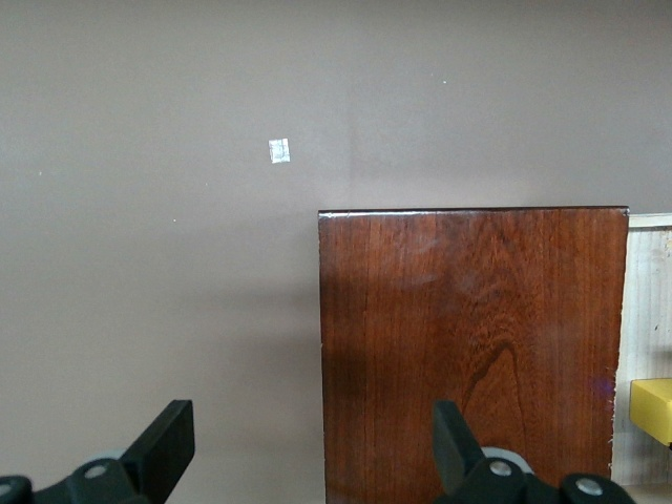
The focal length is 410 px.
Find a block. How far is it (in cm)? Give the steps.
Location: (653, 410)
Edges: (650, 379), (650, 435)
Size in the image = 435 - 379 = 56 px
Physical size: about 5.7 cm
Depth = focal length * physical size / size in the image = 410 * 5.7 / 56 = 41.7 cm
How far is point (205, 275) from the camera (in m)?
0.541
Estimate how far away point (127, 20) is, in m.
0.500
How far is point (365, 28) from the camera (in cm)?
50.4
